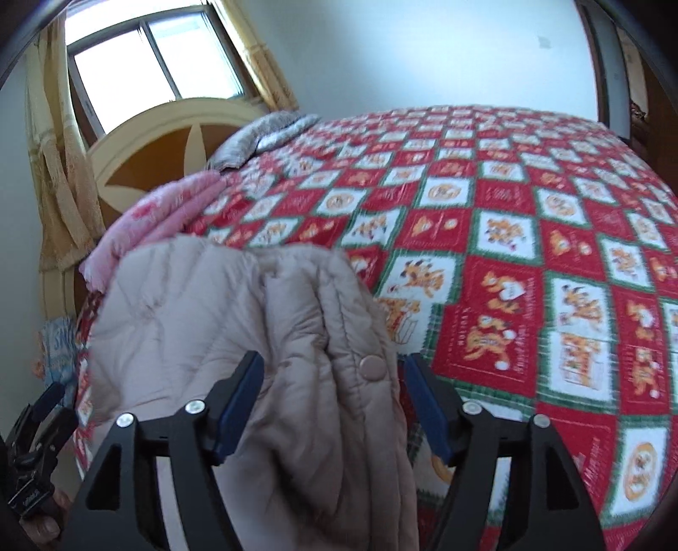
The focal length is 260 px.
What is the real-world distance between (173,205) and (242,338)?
74.0 centimetres

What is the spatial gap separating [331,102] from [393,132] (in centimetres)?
163.7

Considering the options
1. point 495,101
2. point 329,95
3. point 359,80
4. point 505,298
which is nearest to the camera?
point 505,298

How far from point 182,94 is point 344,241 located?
1.64m

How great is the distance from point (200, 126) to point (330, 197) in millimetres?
1208

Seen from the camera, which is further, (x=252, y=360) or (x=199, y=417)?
(x=252, y=360)

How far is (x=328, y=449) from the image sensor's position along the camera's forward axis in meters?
0.10

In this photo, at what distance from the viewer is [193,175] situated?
0.75 metres

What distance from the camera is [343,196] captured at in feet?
1.51

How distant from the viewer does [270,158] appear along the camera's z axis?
0.94 metres

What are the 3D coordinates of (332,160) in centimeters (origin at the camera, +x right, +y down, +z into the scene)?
(0.4, -34.6, 63.6)

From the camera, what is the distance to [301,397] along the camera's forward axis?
107 millimetres

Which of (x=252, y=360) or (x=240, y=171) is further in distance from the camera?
(x=240, y=171)

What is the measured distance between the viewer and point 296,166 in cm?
69.7

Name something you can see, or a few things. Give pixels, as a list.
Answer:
- round snap button [371,367]

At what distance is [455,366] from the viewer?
18.6cm

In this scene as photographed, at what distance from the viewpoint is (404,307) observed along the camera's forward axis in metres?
0.24

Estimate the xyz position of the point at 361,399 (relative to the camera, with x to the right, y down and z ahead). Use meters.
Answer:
(0.015, 0.052, 0.116)
